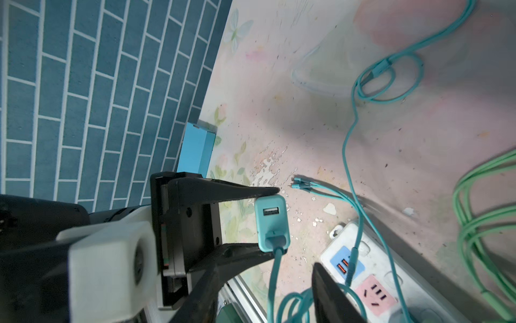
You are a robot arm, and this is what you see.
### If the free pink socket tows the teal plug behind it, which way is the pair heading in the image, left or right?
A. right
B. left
A

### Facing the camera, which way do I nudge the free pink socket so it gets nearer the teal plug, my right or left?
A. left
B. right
B

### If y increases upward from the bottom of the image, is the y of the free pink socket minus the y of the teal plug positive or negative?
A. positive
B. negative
B

